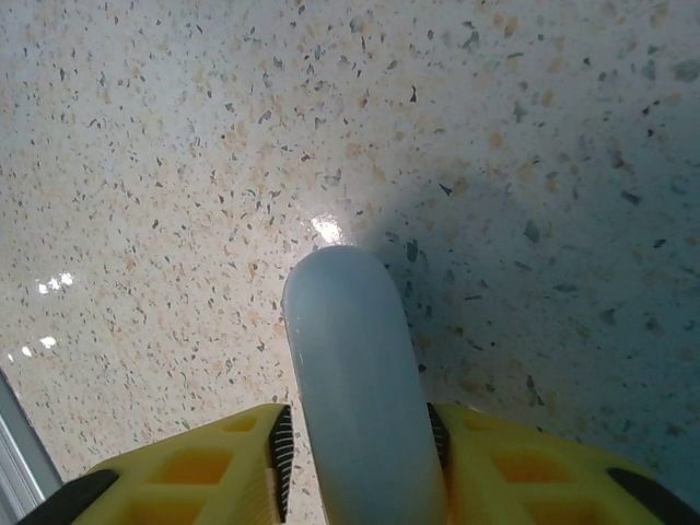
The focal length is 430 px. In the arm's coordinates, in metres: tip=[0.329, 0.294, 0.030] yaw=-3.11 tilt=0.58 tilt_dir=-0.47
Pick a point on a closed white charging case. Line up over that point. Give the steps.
Closed white charging case: pixel (359, 361)
Spot straight below the gripper: (357, 425)
Offset right in the image ≈ 0.010 m
Offset up in the image ≈ 0.023 m
Image right, in the arm's axes = (cos(yaw), sin(yaw)) = (cos(-3.11), sin(-3.11)) = (-1.000, -0.032)
Image up, in the arm's axes = (-sin(yaw), cos(yaw)) = (0.032, -1.000)
Move = offset right × image right + offset up × image up = 0.010 × (-1.000, -0.032) + 0.023 × (0.032, -1.000) = (-0.009, -0.023) m
Goal = tip + move = (0.329, 0.294) + (-0.009, -0.023) = (0.320, 0.271) m
Distance to move = √((-0.009)² + (-0.023)²) = 0.025 m
Lined up before moving (within 0.02 m)? 0.025 ≥ 0.02, so no
